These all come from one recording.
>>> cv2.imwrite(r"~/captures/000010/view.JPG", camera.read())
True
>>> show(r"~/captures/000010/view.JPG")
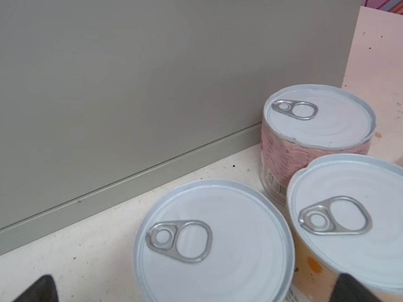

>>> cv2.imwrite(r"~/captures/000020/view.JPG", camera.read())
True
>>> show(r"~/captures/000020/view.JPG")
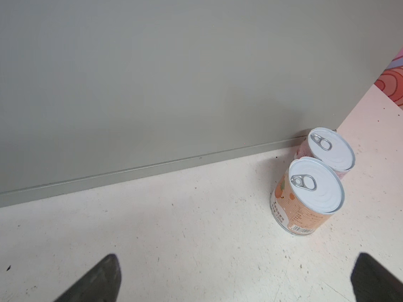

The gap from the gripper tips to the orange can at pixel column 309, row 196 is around 20.4 centimeters.
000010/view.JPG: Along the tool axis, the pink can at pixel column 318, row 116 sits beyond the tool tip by 12.1 centimeters.
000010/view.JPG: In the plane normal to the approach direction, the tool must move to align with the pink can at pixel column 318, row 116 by 9.1 centimeters right and 0.7 centimeters up.
